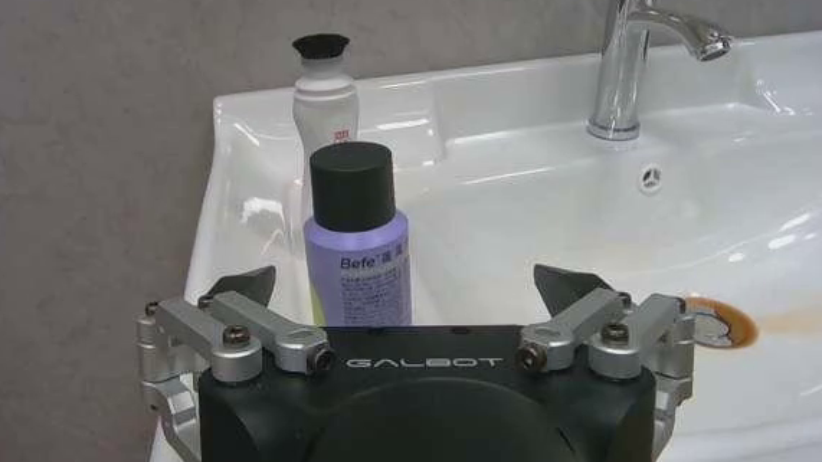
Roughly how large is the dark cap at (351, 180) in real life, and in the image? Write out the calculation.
Real span ≈ 3.8 cm
Endpoints: (348, 143), (357, 232)
Span in pixels = √((357 − 348)² + (232 − 143)²) = 89 px
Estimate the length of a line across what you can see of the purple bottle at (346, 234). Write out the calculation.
Real span ≈ 4.2 cm
Endpoints: (306, 236), (408, 232)
Span in pixels = √((408 − 306)² + (236 − 232)²) = 102 px
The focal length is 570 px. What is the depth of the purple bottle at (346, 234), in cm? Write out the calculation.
Depth = focal length × real span ÷ span in pixels = 570 × 4.2 ÷ 102 = 23.5 cm
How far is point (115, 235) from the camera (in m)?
0.578
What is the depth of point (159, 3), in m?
0.515
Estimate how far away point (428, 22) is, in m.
0.574
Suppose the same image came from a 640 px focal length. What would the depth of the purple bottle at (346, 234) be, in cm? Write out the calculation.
Depth = focal length × real span ÷ span in pixels = 640 × 4.2 ÷ 102 = 26.4 cm
